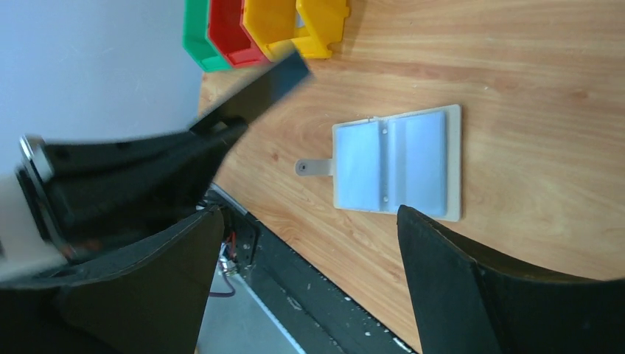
fingertip distance (the yellow bin at (272, 25)) ... 0.364 m
